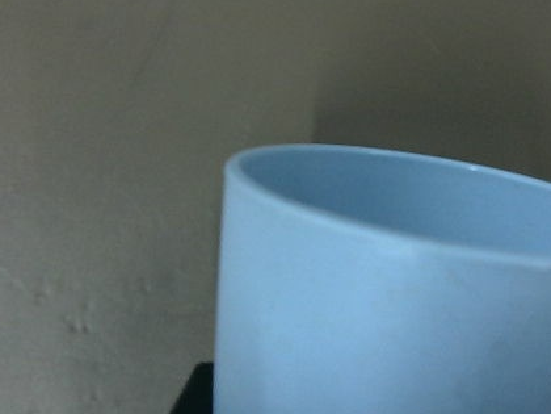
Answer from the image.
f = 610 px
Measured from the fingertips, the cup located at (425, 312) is 8 centimeters away.
